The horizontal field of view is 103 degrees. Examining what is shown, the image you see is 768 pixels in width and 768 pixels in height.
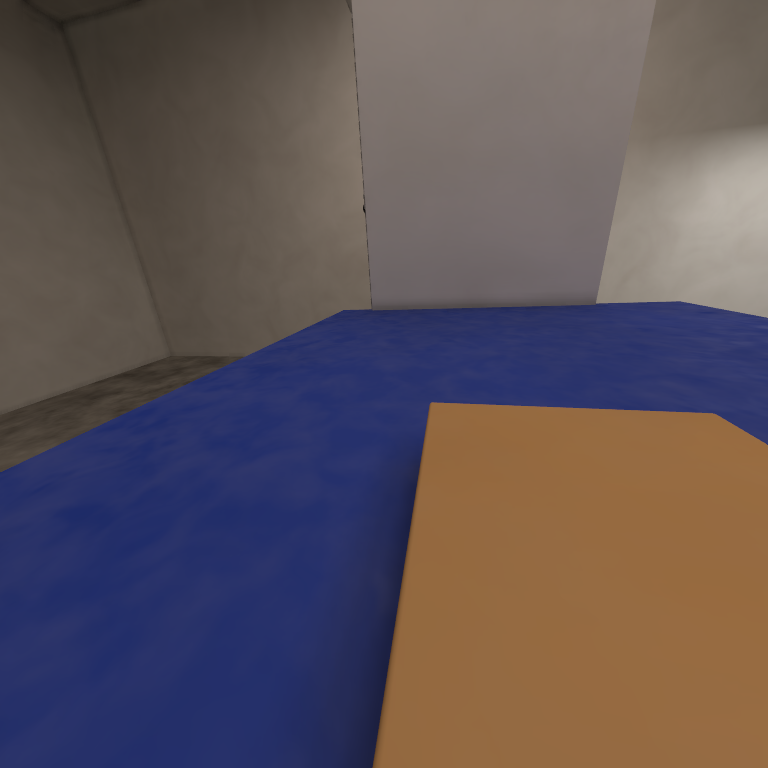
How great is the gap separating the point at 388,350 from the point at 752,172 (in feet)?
11.343

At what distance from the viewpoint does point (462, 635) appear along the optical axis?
0.252 feet

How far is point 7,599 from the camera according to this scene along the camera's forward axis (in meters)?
0.137

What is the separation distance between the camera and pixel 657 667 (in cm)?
6.9

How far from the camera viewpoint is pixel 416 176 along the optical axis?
2.502 ft

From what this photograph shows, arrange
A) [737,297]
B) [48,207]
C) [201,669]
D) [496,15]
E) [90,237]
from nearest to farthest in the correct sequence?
[201,669] → [496,15] → [737,297] → [48,207] → [90,237]

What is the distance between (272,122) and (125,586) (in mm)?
3592

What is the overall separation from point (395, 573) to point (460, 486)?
0.171ft

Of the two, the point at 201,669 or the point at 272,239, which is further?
the point at 272,239

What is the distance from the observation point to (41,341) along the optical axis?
2.641 metres

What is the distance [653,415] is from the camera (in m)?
0.172

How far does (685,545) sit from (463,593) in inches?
2.93

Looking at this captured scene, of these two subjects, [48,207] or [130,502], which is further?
[48,207]

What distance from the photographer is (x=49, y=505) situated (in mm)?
193

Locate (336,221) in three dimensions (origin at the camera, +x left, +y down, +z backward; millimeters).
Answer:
(449, -1538, -2867)

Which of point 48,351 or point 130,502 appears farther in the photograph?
point 48,351

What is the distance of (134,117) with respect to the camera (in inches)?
113.72

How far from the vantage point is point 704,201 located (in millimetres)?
2286

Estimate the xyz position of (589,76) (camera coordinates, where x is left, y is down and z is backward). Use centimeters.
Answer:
(-43.0, -64.3, -63.4)

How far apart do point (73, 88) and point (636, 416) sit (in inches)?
192.00

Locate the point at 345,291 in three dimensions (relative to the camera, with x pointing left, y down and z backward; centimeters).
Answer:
(39.4, -94.6, -310.0)

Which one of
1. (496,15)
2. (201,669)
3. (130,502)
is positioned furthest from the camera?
(496,15)

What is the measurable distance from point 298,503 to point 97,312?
411.3 cm
